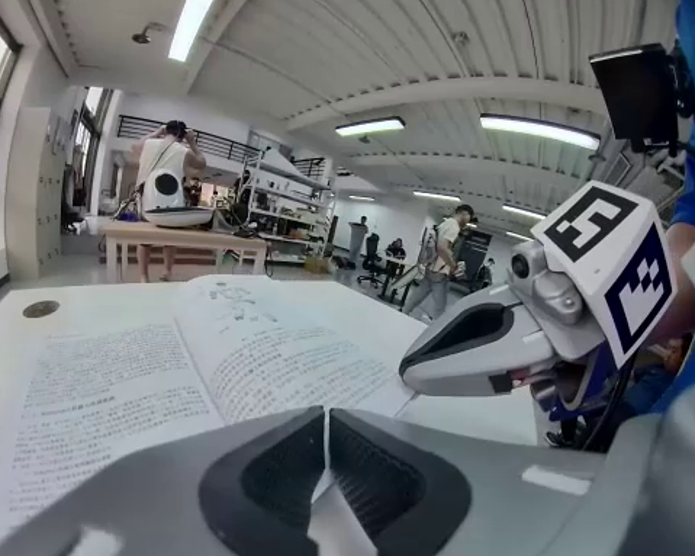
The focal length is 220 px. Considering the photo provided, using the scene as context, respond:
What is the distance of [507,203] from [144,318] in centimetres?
633.6

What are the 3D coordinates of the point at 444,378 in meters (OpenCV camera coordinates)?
(0.064, 0.063, 0.127)

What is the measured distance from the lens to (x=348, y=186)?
20.381 ft

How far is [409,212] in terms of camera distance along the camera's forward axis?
20.211 feet

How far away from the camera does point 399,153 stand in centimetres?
445.5

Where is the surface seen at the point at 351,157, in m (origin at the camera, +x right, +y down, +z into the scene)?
(0.149, -3.030, 5.260)

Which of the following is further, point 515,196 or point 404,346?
point 515,196

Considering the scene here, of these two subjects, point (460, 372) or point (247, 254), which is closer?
point (460, 372)

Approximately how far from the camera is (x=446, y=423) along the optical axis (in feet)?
0.624

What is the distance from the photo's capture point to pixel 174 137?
1272 mm

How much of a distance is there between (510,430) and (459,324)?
0.186 m

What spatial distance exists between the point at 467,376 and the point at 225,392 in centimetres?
16.9

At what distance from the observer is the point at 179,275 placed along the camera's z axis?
7.791 ft

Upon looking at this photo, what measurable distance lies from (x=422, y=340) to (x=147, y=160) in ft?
6.699

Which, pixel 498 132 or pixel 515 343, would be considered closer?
pixel 515 343

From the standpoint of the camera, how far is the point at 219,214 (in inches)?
49.12

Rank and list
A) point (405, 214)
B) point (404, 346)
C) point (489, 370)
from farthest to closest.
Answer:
point (405, 214) > point (404, 346) > point (489, 370)

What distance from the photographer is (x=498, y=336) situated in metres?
0.125

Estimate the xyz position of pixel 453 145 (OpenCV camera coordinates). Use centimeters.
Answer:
(184.3, -230.1, 342.6)

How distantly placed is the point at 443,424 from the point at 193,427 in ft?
0.743

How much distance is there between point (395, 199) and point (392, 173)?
774 millimetres

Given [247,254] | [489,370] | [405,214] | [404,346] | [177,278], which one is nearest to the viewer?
[489,370]

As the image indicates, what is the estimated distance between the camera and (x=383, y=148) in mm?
4436
